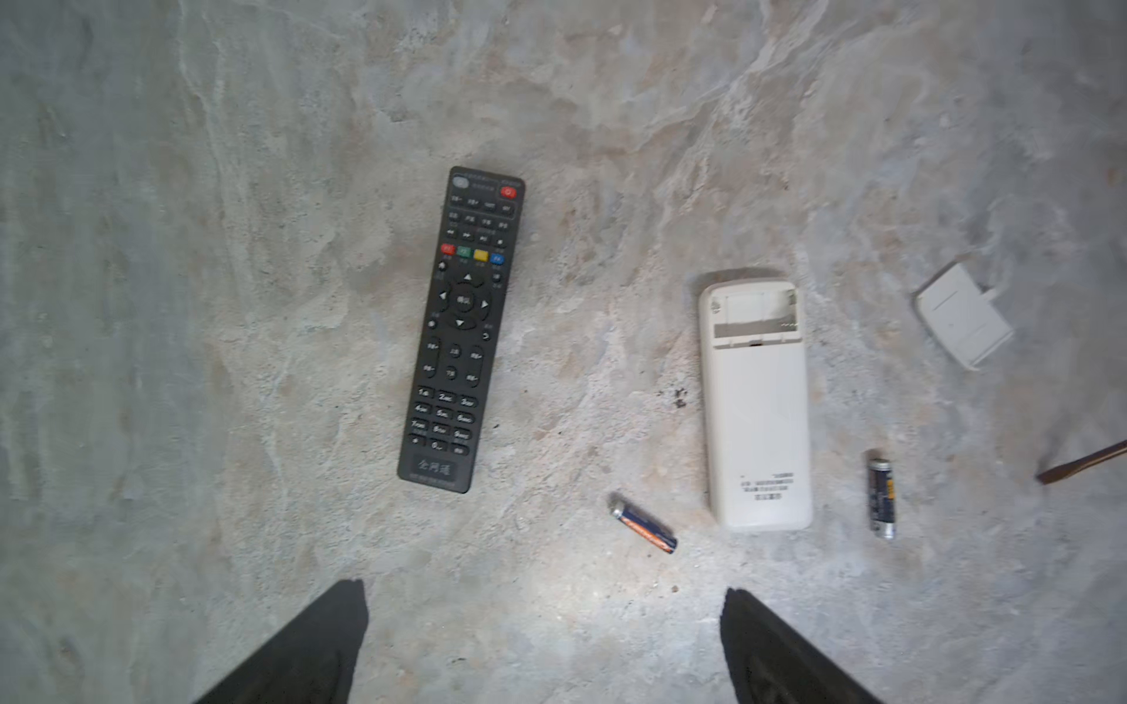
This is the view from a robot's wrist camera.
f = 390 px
- the white remote @ (755, 420) - width (m): 0.056
- the tabletop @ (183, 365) ↔ the darker battery @ (881, 500) distance (m): 0.445
- the black remote @ (462, 330) width, estimated (m): 0.044
- the orange-striped battery @ (644, 526) camera range (m): 0.235
